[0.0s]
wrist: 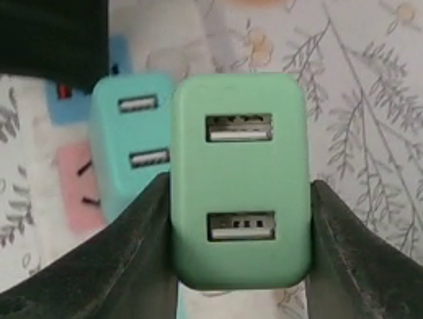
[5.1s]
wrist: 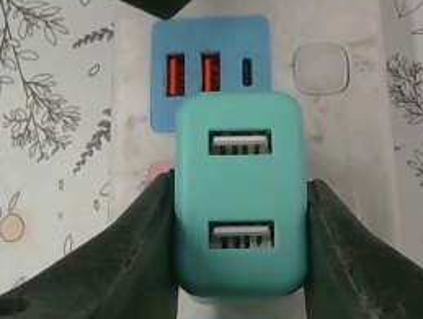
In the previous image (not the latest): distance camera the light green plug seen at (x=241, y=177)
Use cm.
Roughly 11.8 cm
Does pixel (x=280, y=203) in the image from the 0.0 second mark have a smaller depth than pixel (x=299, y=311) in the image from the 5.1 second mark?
Yes
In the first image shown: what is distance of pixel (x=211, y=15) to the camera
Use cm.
Roughly 29.9 cm
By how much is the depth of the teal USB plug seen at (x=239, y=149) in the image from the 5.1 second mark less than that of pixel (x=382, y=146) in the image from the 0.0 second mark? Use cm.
15.9 cm
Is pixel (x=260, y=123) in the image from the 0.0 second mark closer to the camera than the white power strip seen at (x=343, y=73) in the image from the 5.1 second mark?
Yes
